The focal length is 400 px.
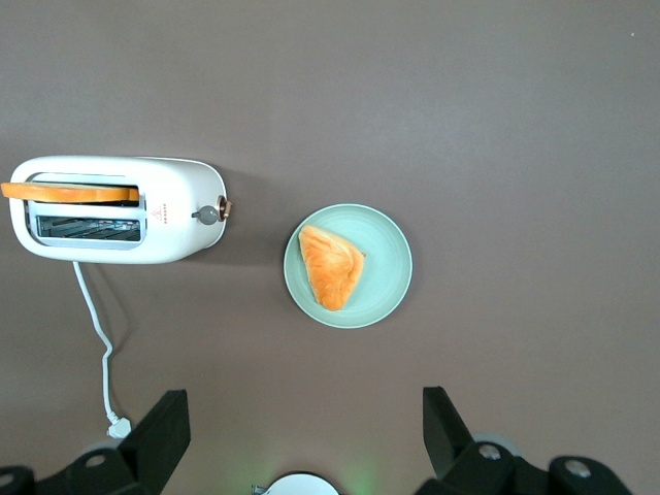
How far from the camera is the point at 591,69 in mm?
584

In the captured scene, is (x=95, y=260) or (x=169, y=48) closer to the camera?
(x=95, y=260)

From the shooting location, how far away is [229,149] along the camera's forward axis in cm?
61.6

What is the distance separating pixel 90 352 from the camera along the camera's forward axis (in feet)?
2.235

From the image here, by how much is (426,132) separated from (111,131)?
48.8 centimetres

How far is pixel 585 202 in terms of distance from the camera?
616mm

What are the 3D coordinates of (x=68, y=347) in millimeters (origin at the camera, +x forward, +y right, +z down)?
(681, -459, 171)

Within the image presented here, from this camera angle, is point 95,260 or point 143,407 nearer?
point 95,260

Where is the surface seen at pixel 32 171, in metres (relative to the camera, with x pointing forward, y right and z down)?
(0.469, -0.359, -0.092)

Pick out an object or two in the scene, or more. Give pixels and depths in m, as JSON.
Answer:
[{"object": "plate", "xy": [387, 263], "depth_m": 0.633}, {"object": "toaster button", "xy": [208, 216], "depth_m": 0.495}]

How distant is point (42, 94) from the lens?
2.001 feet

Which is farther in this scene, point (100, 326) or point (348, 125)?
point (100, 326)

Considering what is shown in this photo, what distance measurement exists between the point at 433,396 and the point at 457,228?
0.530 meters

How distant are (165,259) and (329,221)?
24.6 centimetres

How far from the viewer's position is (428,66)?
58.9 cm

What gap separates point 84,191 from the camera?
426 mm

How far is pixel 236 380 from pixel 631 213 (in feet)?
2.289

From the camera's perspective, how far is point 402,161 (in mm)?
613
